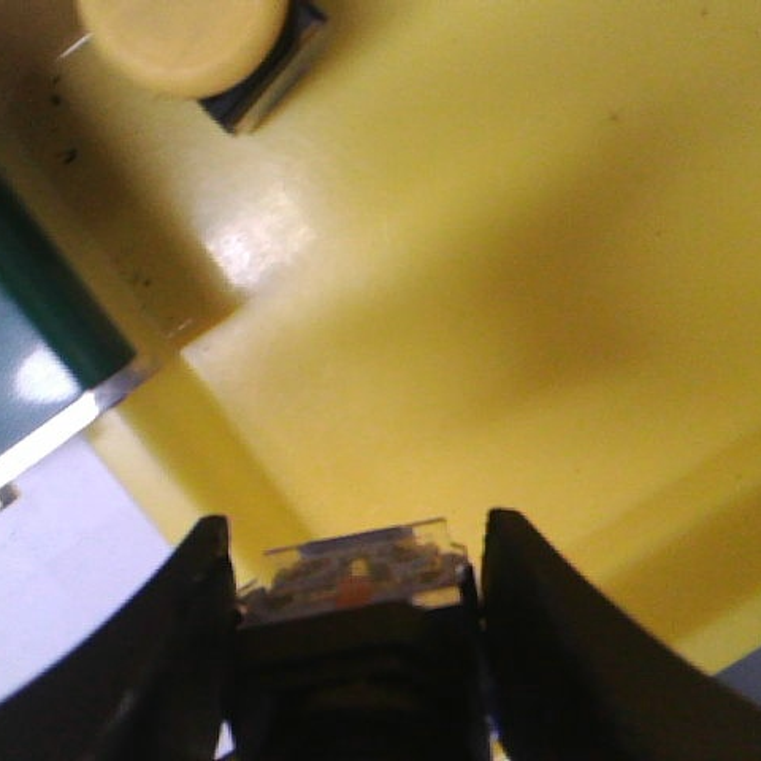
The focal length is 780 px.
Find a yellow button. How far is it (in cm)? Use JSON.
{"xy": [187, 48], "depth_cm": 14.3}
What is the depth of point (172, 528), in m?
0.21
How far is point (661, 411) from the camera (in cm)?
22.9
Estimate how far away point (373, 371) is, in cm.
23.0
